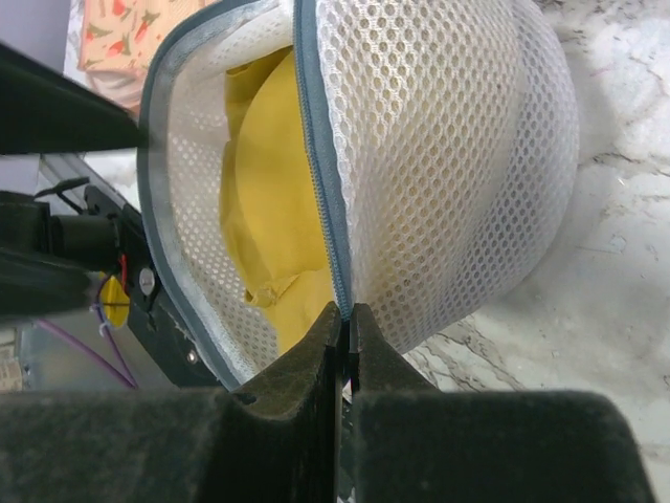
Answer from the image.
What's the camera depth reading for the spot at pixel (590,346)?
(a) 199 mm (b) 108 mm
(a) 199 mm

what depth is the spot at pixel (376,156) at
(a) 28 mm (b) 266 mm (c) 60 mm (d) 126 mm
(d) 126 mm

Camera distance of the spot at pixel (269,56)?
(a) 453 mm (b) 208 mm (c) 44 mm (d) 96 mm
(b) 208 mm

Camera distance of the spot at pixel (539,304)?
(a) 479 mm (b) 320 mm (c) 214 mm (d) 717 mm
(c) 214 mm

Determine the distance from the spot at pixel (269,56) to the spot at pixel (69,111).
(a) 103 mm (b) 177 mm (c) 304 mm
(a) 103 mm

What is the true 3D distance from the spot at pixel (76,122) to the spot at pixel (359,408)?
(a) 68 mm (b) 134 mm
(b) 134 mm

